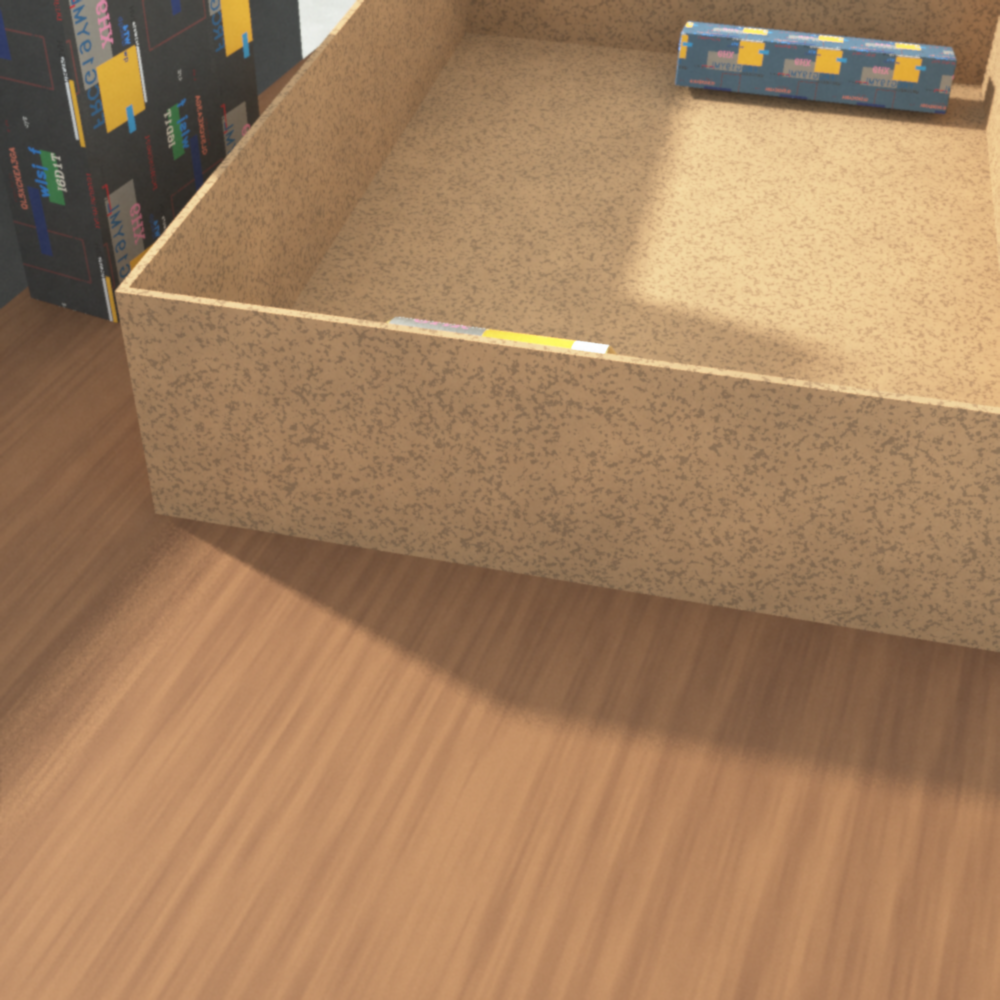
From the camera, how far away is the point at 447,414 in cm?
58.4

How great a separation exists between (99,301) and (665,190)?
363 mm

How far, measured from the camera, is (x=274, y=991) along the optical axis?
47.1 cm

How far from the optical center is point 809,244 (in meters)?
0.857

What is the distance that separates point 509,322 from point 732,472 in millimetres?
248

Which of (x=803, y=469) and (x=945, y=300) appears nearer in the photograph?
(x=803, y=469)

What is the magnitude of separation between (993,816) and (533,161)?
0.555m

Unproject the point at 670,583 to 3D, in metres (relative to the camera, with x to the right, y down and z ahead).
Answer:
(0.074, 0.036, 0.615)

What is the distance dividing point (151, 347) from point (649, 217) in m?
0.388

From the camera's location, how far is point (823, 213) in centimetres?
88.7

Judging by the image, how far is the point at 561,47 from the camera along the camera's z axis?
1.085 meters

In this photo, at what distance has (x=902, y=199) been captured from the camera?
2.964 feet

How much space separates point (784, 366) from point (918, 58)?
1.128 feet

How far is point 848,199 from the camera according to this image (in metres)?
0.902

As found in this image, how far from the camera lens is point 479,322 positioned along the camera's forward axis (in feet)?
2.571

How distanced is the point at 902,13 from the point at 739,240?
0.961 feet

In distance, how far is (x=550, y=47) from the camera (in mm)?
1084

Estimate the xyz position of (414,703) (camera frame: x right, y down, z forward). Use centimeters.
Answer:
(-3.5, 8.2, 57.0)

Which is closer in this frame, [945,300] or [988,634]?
[988,634]

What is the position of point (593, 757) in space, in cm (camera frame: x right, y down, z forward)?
(3.6, 10.0, 55.0)
